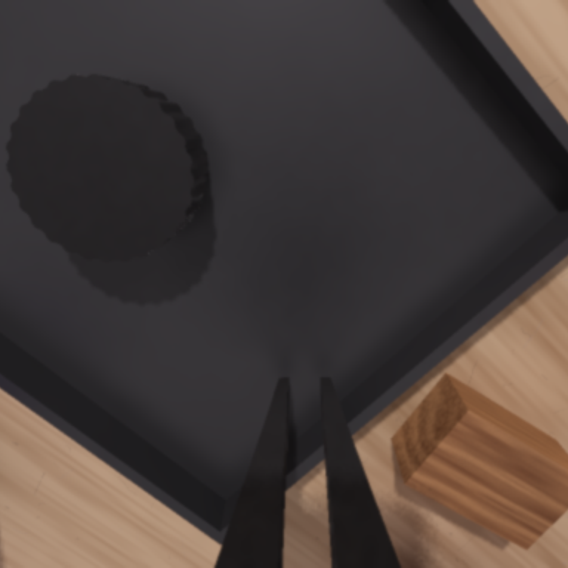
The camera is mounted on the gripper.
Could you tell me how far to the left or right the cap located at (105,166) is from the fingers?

I'd say 0.052 metres to the left.

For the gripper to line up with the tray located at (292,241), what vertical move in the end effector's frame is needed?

That's 0.049 metres up, gripper frame.

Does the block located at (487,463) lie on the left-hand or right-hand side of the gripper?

For the block located at (487,463), it's right.

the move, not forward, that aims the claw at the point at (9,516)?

I'd say 0.119 metres to the left and 0.064 metres down.

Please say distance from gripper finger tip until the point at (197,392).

It's 0.040 metres.

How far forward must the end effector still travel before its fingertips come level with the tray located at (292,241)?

Roughly 0.006 metres ahead of the tips.

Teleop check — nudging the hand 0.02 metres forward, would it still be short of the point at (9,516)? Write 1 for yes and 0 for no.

0

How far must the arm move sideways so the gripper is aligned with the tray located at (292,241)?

It comes to 0.004 metres to the left.

